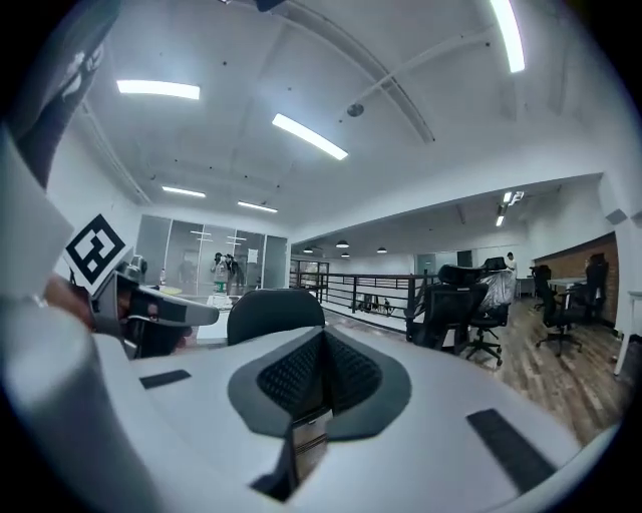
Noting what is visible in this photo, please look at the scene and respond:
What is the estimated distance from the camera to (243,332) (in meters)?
0.509

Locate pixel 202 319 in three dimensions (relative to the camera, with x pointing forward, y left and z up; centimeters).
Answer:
(14.3, 14.2, -7.8)

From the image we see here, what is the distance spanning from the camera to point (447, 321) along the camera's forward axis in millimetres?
946

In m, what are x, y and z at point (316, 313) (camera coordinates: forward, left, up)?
(0.730, 0.028, -0.299)

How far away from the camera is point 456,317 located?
91.0cm

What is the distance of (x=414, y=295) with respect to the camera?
249.0 centimetres

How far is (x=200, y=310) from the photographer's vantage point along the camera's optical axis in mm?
143

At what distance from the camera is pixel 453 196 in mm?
1950

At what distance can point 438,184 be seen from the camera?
7.074ft

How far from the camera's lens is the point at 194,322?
13.5cm

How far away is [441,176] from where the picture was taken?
2.099 m
